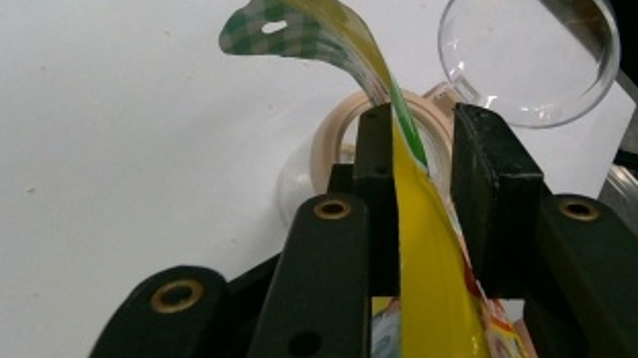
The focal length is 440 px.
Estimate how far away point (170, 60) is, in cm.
27.4
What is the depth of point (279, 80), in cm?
30.1
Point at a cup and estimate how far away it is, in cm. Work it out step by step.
Location: (528, 41)
Opposite edges: (438, 43), (620, 43)
Size in the image = 620 - 438 = 182 px
Actual size ~ 7.7 cm
Distance from the camera = focal length * actual size / size in the image = 440 * 7.7 / 182 = 18.6 cm
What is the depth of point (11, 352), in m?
0.201
